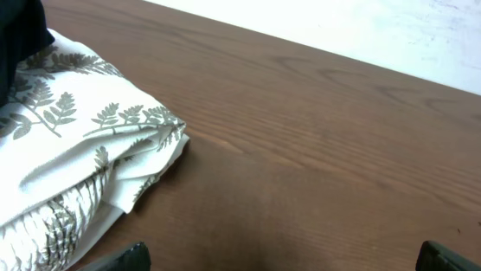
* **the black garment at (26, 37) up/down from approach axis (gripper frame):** Up: 6.3 centimeters
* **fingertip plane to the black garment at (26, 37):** 10.0 centimeters
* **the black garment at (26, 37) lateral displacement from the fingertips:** Left: 14.2 centimeters
